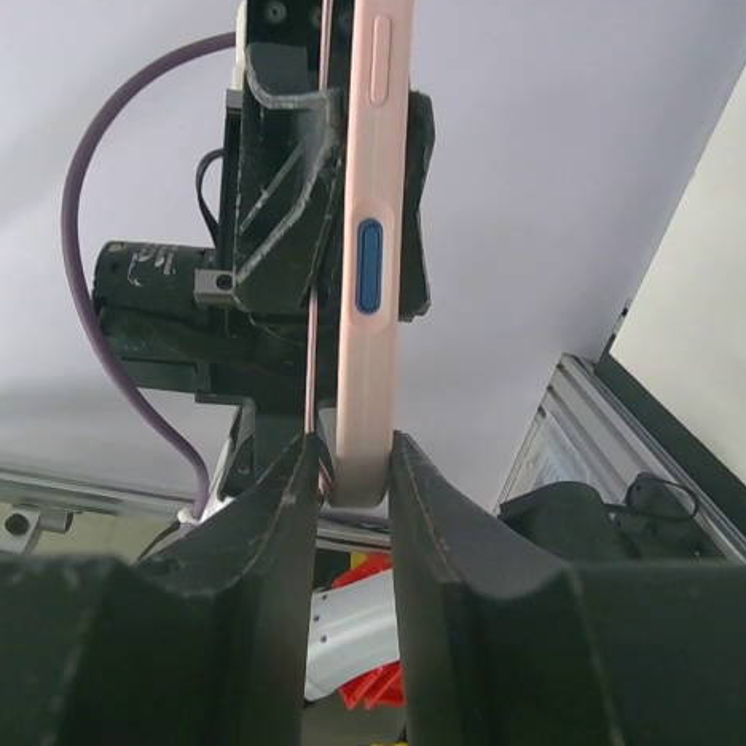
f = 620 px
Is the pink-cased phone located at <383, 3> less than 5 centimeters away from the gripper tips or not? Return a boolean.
false

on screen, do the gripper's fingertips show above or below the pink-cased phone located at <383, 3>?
below

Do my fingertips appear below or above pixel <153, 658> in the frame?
above

